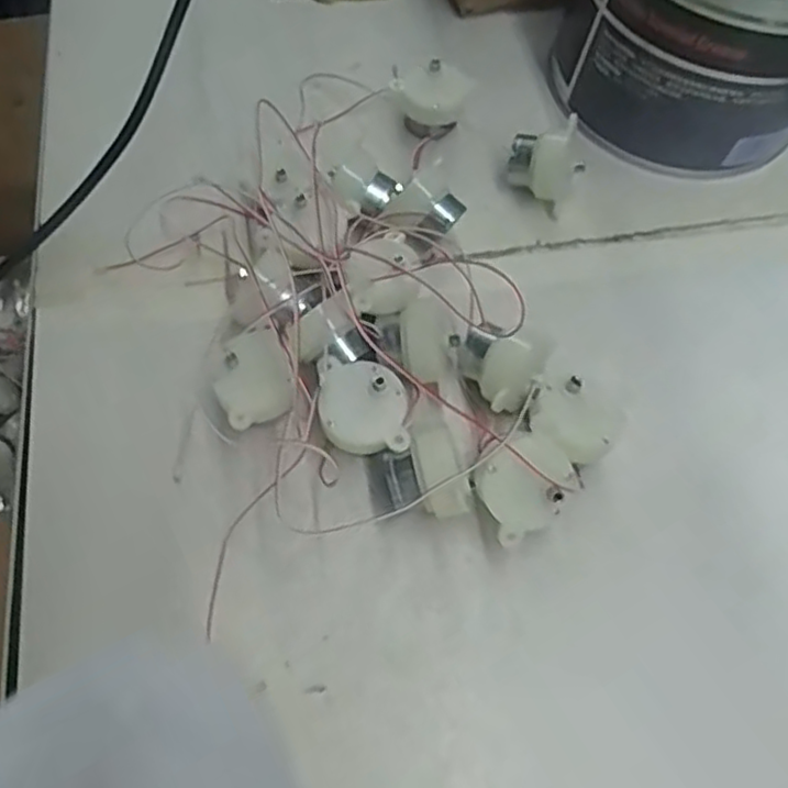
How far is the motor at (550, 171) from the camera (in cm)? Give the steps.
Edges: (575, 114), (553, 216)
Actual size ~ 4.8 cm
Size in pixels = sqrt((575 - 553)**2 + (216 - 114)**2) = 104 px
Focal length ~ 760 px
Distance from the camera = focal length * actual size / size in pixels = 760 * 4.8 / 104 = 35.1 cm
